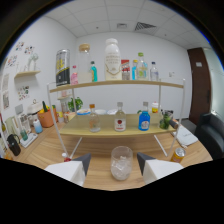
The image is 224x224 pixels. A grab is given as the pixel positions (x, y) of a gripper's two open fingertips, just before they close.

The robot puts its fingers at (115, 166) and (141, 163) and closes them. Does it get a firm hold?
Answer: No

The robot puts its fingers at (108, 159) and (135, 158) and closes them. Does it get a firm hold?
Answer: Yes

